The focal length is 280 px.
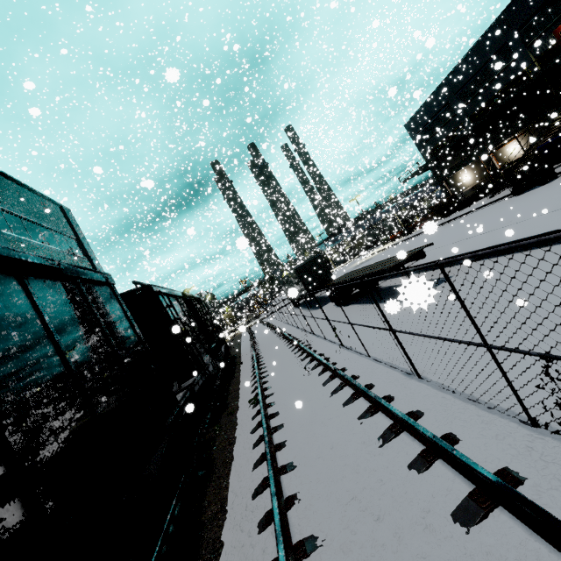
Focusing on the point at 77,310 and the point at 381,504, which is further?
the point at 77,310

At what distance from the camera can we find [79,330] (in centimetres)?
445

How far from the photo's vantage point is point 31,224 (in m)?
15.1

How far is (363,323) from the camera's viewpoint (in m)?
11.1

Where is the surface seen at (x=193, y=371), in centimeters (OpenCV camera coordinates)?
(-292, 303, 938)

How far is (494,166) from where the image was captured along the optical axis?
3434cm

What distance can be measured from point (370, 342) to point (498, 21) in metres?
37.7

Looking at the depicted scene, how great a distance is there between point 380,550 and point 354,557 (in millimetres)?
272

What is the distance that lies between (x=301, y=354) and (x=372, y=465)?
7105 mm

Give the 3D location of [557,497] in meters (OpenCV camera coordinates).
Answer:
(2.24, 1.76, 2.27)

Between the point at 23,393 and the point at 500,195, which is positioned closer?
the point at 23,393

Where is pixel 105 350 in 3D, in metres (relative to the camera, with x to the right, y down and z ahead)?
(-3.03, 1.21, 4.86)

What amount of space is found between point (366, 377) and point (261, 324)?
1096 inches

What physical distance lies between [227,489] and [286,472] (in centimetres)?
150

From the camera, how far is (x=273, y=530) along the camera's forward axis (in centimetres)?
350

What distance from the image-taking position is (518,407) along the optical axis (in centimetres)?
340

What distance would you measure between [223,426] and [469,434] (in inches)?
264

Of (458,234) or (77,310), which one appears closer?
(77,310)

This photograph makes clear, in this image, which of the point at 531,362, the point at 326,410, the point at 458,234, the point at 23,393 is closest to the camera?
the point at 23,393

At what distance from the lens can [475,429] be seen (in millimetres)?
3320

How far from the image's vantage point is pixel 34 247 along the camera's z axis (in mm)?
13977

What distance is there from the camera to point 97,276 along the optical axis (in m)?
5.95

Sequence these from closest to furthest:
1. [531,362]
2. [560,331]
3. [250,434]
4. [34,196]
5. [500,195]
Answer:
[531,362]
[560,331]
[250,434]
[34,196]
[500,195]
